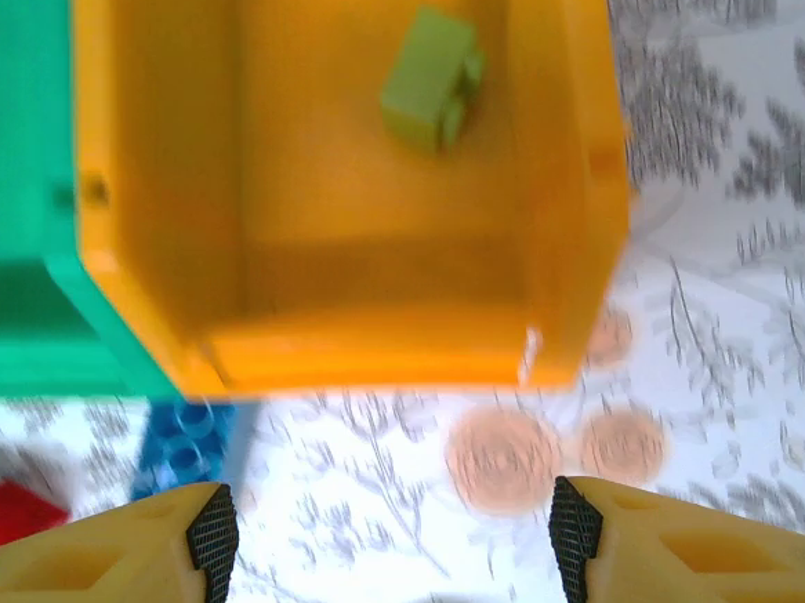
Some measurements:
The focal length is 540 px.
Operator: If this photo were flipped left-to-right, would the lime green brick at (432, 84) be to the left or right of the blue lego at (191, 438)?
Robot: left
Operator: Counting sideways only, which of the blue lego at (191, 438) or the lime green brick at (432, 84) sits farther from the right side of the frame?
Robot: the blue lego
